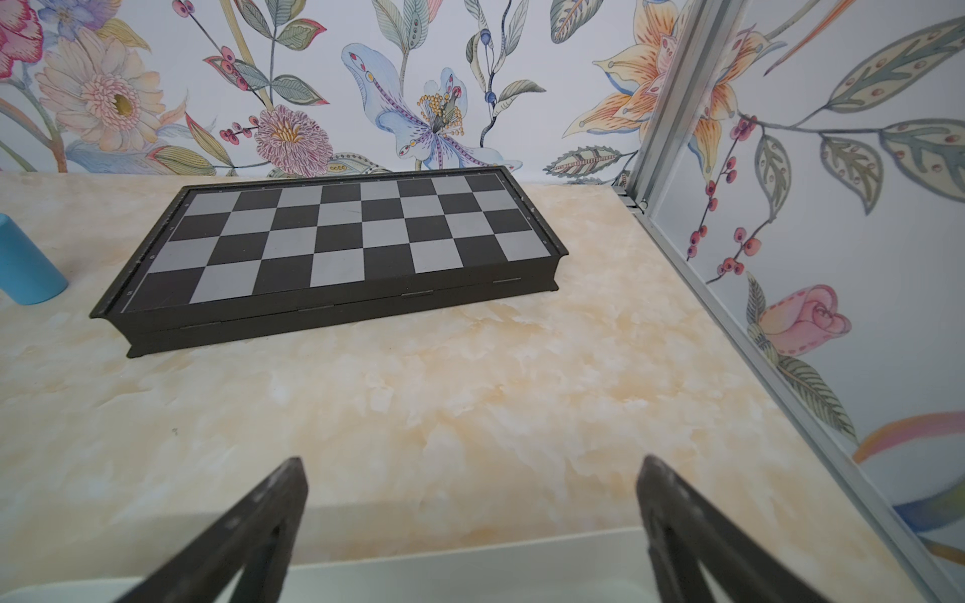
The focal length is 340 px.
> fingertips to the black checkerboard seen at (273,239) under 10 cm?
No
